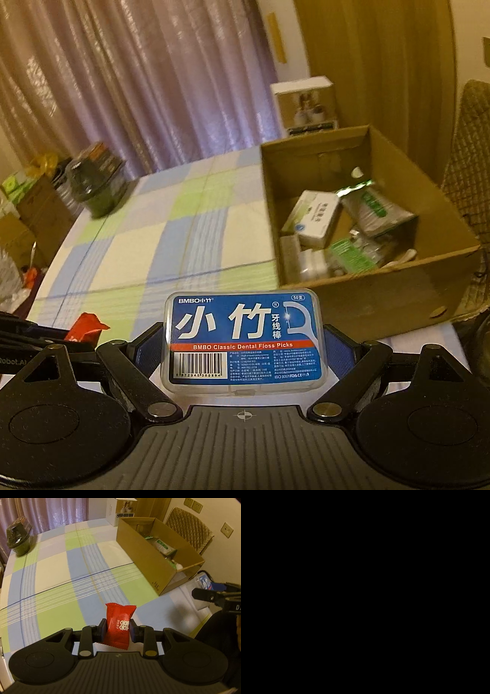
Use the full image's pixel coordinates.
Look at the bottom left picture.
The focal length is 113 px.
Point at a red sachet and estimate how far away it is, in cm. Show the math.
Position in the image: (119, 625)
Opposite edges: (115, 647), (121, 604)
Apparent size = sqrt((121 - 115)^2 + (647 - 604)^2) = 43 px
True size ≈ 5.9 cm
Depth = focal length * true size / apparent size = 113 * 5.9 / 43 = 15.5 cm
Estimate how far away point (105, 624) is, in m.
0.138
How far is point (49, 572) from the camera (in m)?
0.360
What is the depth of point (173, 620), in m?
0.327
